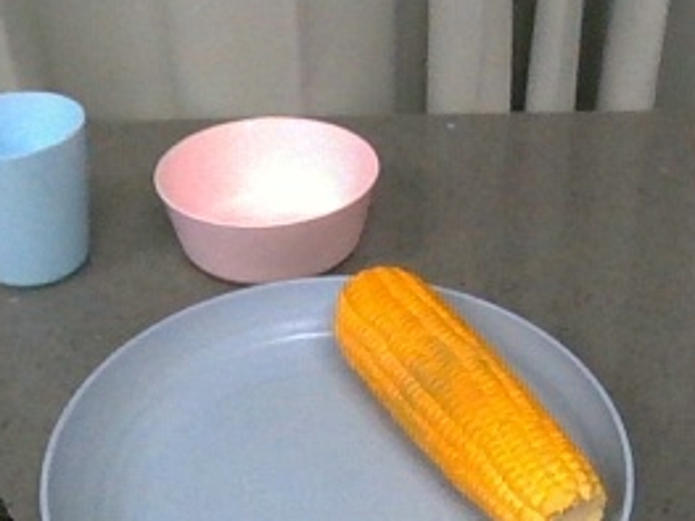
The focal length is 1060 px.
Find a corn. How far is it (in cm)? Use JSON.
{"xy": [463, 405], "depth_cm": 40.6}
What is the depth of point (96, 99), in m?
0.753
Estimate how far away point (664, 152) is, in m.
0.700
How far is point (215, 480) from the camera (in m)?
0.433
